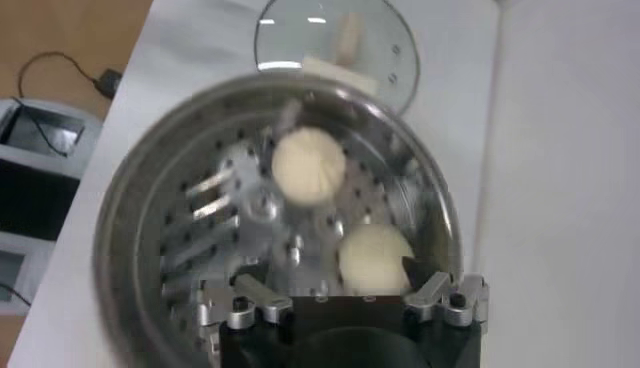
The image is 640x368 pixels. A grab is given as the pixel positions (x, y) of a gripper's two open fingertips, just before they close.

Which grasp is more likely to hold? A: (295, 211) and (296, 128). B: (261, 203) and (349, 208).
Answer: A

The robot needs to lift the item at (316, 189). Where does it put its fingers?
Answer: [[267, 147], [344, 190]]

